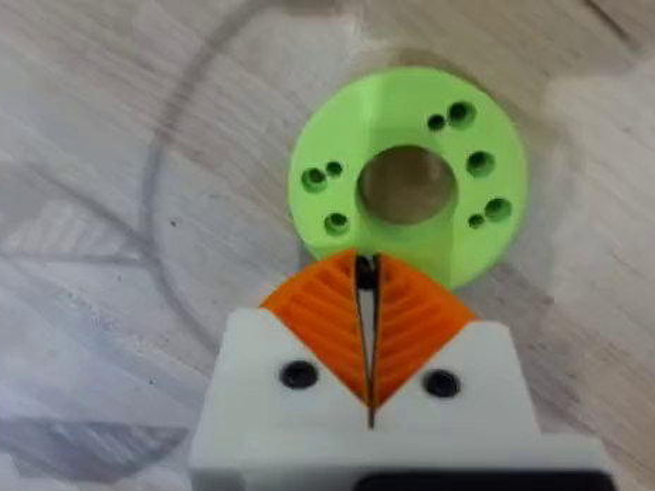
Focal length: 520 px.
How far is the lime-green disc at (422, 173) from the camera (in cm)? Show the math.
True span: about 8.6 cm
Endpoints: (297, 145), (527, 197)
Apparent span = sqrt((527 - 297)^2 + (197 - 145)^2) = 236 px
Depth = focal length * true span / apparent span = 520 * 8.6 / 236 = 18.9 cm
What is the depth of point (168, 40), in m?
0.196
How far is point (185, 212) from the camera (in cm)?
22.2
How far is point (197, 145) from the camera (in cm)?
21.0
